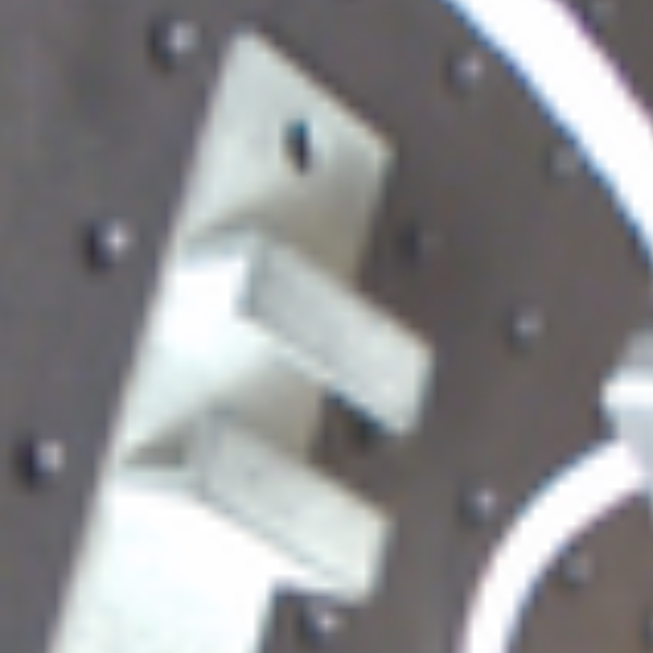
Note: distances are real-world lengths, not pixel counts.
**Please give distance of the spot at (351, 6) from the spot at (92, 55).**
45 millimeters

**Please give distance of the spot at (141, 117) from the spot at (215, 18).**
17 millimeters

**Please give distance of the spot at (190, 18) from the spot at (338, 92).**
27 millimeters

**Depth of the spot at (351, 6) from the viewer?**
207 millimeters

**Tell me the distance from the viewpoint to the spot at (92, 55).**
182 millimeters

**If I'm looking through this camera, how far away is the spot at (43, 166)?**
178 millimeters

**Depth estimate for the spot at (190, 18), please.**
191 millimeters

